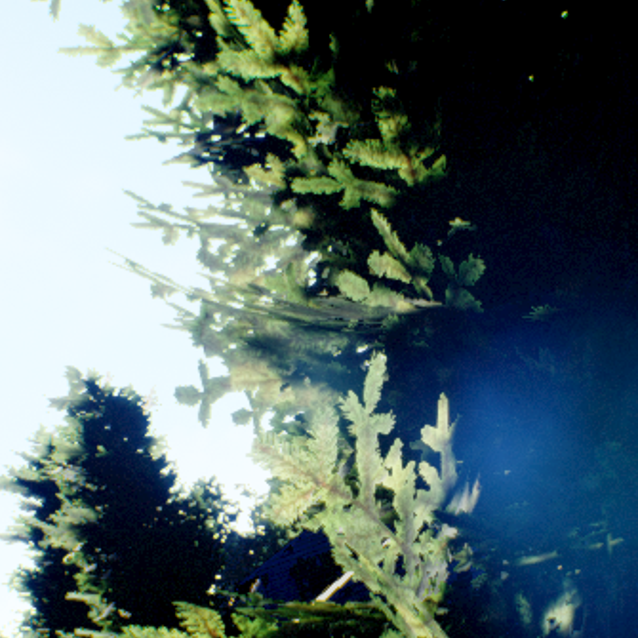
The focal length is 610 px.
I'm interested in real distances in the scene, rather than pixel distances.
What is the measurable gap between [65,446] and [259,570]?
15195mm

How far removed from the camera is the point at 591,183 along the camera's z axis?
5809mm

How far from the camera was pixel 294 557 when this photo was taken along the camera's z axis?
33.1 meters

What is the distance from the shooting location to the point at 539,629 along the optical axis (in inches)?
129

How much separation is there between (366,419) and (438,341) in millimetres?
1508

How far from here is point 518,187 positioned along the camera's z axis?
390cm

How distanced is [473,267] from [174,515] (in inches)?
784

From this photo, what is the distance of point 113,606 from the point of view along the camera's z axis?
64.0ft

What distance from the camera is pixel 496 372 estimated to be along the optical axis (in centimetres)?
373

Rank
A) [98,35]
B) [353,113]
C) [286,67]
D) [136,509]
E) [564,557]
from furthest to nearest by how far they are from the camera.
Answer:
[136,509], [98,35], [564,557], [353,113], [286,67]

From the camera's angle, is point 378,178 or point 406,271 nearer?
point 406,271

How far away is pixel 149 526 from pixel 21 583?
2991 cm

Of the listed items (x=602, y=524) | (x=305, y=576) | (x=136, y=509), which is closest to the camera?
(x=602, y=524)

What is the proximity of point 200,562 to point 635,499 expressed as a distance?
21464 millimetres

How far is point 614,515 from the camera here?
10.3 feet

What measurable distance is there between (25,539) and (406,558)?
5074 centimetres

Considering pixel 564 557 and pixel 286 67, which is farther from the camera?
pixel 564 557

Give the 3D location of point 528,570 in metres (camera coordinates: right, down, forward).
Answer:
(1.23, 1.48, 3.29)

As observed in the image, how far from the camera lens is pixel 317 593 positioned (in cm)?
3223

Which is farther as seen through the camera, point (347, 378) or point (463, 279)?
point (347, 378)

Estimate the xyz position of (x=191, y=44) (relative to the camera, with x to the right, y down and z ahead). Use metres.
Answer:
(-1.21, -2.65, 6.83)

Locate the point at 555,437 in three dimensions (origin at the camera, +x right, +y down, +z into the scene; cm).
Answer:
(165, 82, 400)

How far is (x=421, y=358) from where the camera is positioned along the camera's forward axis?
3910 mm
